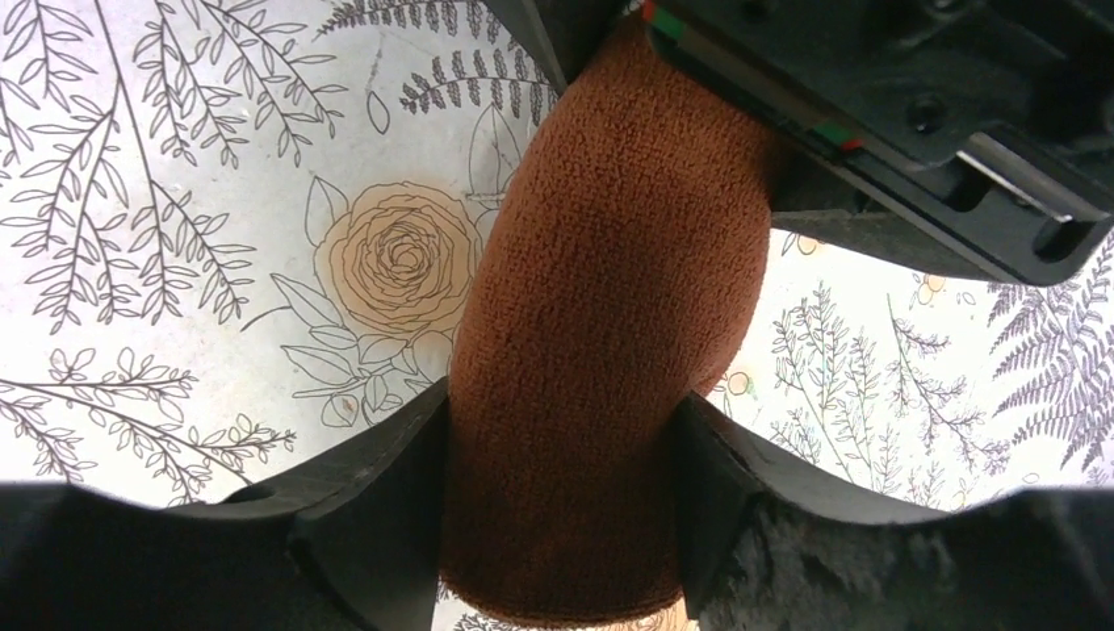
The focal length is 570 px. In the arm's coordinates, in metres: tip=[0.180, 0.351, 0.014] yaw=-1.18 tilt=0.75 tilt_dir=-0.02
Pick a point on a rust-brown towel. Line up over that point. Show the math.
Rust-brown towel: pixel (608, 309)
Where the gripper would land: (558, 388)
Gap right in the image ≈ -0.004 m
Gap up in the image ≈ 0.028 m
Image right, in the arm's axes = (cos(yaw), sin(yaw)) = (cos(-1.18), sin(-1.18)) = (0.381, -0.925)
Image up, in the arm's axes = (-sin(yaw), cos(yaw)) = (0.925, 0.381)
Move = gap right · image right + gap up · image up = -0.004 · (0.381, -0.925) + 0.028 · (0.925, 0.381) = (0.024, 0.014) m
Target = tip + move = (0.180, 0.351) + (0.024, 0.014) = (0.204, 0.365) m
Length of the move = √(0.024² + 0.014²) = 0.028 m
Lined up to begin with (within 0.02 m)? 0.028 ≥ 0.02, so no
